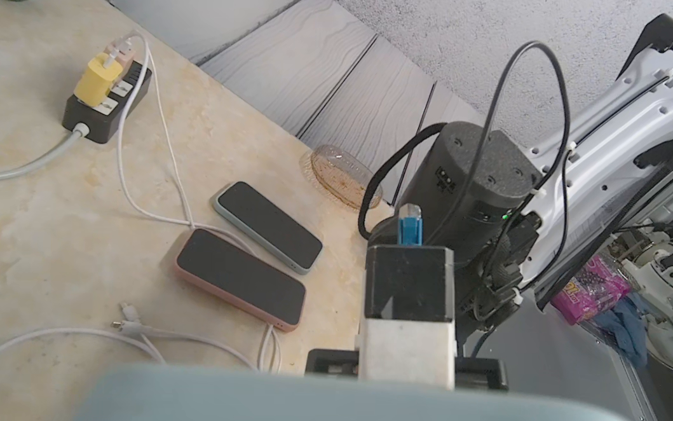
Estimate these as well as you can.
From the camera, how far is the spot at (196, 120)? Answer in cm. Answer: 65.7
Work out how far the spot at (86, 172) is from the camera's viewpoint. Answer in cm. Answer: 47.1
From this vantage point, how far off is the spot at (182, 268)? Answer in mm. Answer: 442
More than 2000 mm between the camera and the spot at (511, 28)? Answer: no
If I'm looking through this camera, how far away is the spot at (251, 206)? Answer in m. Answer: 0.579
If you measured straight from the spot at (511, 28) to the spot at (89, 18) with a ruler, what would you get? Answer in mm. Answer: 684
